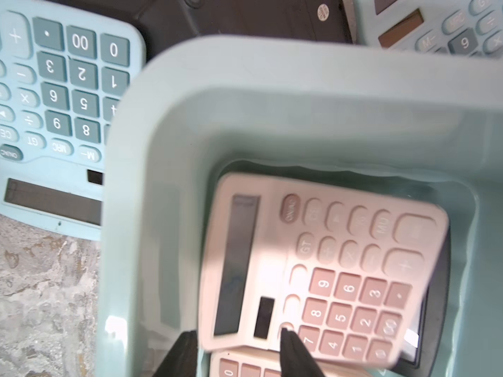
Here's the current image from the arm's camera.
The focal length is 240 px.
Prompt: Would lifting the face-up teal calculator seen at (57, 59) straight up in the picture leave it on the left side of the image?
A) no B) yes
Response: B) yes

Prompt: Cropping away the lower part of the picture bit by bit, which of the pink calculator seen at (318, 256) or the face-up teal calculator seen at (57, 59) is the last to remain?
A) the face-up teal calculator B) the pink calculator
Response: A) the face-up teal calculator

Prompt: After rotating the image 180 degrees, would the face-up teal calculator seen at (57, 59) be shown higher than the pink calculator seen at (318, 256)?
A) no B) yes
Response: A) no

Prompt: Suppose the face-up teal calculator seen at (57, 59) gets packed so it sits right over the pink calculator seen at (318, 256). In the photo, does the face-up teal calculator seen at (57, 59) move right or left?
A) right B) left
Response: A) right

